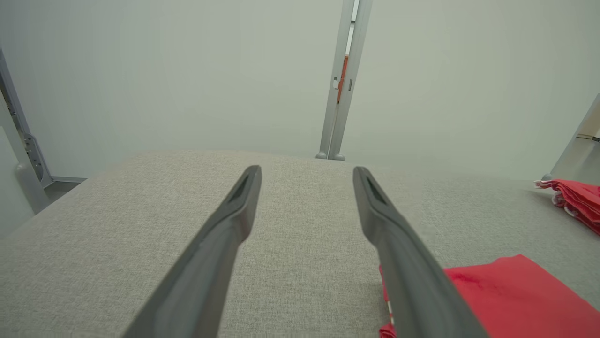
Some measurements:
**Question:** how far point x=485, y=224 from the striped garment located at x=515, y=291
Report lengths in centimeters.
**Answer:** around 16.1cm

**Question:** Length of the straight line joining point x=81, y=225 and point x=420, y=82? Report lengths in centimeters.
**Answer:** around 88.0cm

**Question:** Give me the range from the camera to point x=81, y=225. Report lengths in centimeters.
**Answer:** around 26.5cm

**Question:** I need to know: is point x=171, y=78 nearer the camera than the striped garment located at x=515, y=291 is?
**Answer:** nope

**Question:** Find the depth of point x=485, y=224. Report lengths in centimeters.
**Answer:** around 33.5cm

